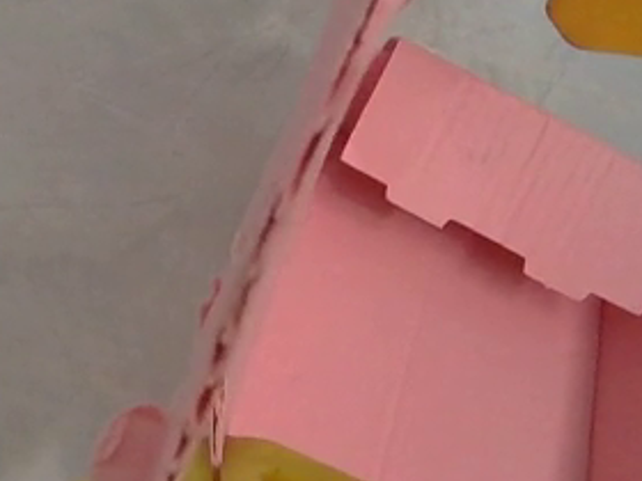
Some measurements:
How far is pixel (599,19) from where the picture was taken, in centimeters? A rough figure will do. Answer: 21 centimeters
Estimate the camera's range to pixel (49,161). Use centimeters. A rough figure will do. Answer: 25 centimeters
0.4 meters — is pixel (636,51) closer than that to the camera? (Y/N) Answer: Y
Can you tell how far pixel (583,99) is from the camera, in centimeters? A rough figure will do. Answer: 34 centimeters
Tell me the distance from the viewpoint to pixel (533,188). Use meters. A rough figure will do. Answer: 0.26 meters
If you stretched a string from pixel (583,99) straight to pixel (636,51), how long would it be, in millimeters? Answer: 126 millimeters
